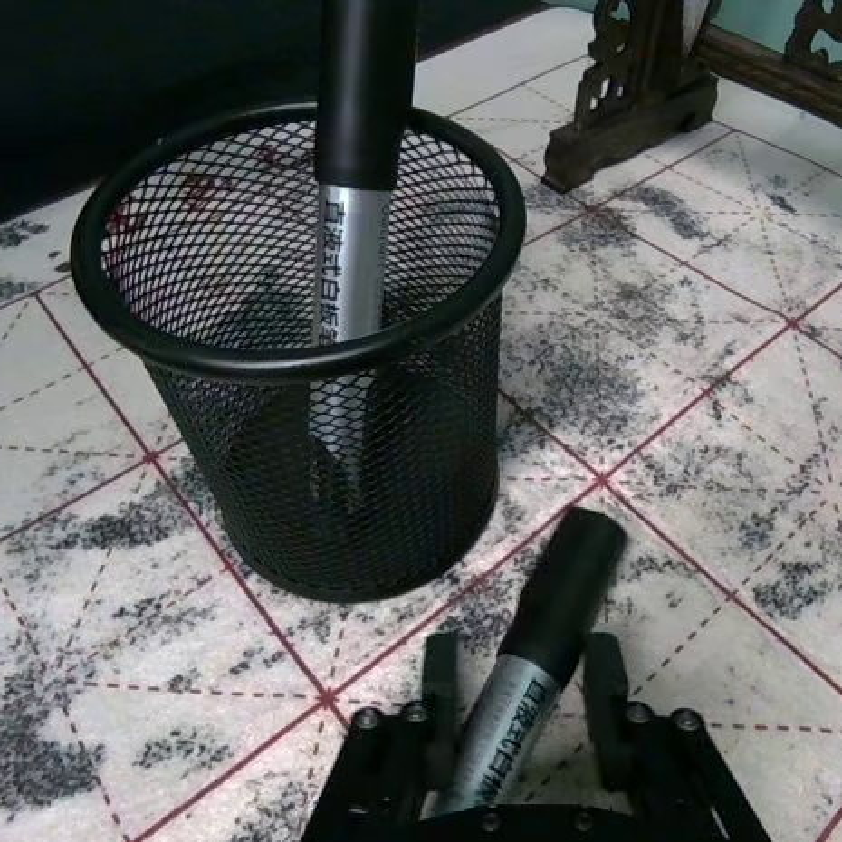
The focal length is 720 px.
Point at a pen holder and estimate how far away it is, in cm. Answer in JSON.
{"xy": [332, 469], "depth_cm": 14.7}
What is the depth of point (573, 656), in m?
0.17
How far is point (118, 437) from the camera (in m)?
0.22
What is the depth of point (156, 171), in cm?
15.8
